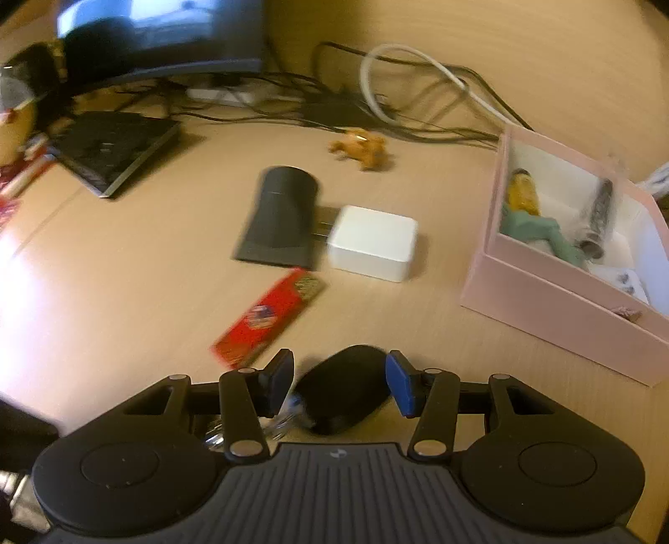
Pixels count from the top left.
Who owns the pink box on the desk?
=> Can't tell from the photo.
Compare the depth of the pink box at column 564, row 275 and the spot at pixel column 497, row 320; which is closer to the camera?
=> The pink box at column 564, row 275.
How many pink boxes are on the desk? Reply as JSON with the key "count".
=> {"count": 1}
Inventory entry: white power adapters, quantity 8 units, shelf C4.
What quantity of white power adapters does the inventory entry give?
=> 8 units
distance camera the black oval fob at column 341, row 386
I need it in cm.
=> 15.0 cm.
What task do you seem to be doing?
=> You seem to be reaching for the black oval object on the desk with your gripper.
